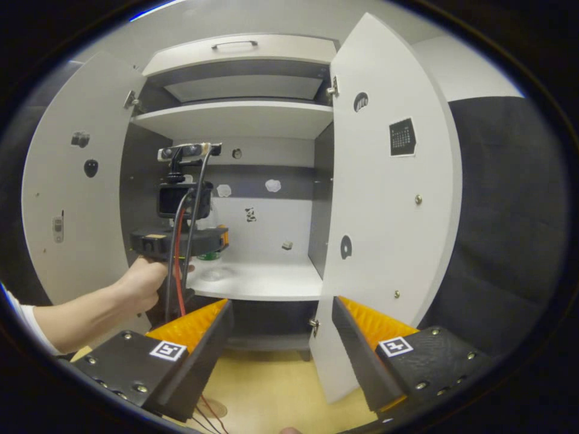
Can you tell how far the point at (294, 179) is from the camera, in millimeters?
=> approximately 611 millimeters
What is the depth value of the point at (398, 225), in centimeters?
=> approximately 17.0 centimeters
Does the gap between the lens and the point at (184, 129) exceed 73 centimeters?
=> no
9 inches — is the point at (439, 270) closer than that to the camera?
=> yes
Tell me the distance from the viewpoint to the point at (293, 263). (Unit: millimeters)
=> approximately 556 millimeters
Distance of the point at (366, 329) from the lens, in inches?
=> approximately 3.6 inches
